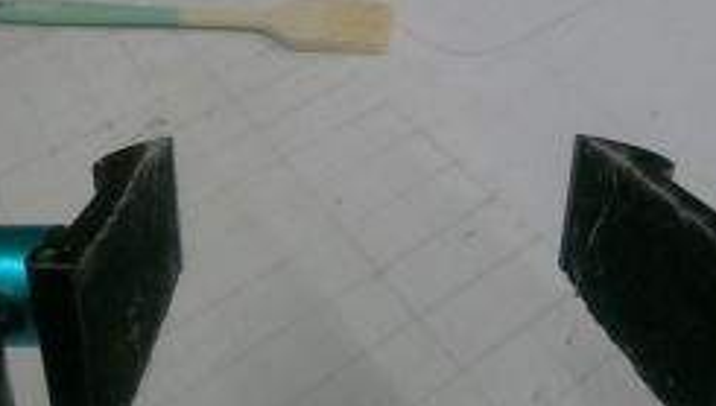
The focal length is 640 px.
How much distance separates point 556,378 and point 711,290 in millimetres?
109

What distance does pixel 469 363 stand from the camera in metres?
0.18

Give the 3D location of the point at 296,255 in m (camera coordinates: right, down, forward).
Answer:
(-0.020, 0.017, 0.204)

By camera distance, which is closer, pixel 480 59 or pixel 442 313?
pixel 442 313

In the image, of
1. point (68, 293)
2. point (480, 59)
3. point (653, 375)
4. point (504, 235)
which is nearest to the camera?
point (68, 293)

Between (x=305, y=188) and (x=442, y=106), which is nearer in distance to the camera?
(x=305, y=188)

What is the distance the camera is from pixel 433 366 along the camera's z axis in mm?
180

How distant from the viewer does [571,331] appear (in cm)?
18.5

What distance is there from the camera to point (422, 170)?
0.22 metres

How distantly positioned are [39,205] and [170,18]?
10.8 centimetres

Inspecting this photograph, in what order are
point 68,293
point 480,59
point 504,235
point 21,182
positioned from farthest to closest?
point 480,59 > point 21,182 > point 504,235 > point 68,293

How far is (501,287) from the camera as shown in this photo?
19.4 cm

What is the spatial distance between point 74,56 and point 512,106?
0.19 meters

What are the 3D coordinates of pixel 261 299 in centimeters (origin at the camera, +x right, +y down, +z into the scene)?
(-3.0, 2.9, 19.4)

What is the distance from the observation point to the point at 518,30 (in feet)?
0.88

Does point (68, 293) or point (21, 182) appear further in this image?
point (21, 182)

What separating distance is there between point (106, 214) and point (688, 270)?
0.230 ft

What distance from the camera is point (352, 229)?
209 mm

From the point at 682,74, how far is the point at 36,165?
24.8 centimetres

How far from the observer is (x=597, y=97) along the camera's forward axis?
0.24 meters

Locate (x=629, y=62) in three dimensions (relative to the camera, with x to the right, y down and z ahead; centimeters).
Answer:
(10.5, -5.5, 25.3)

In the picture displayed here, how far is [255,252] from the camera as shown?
20.5 cm
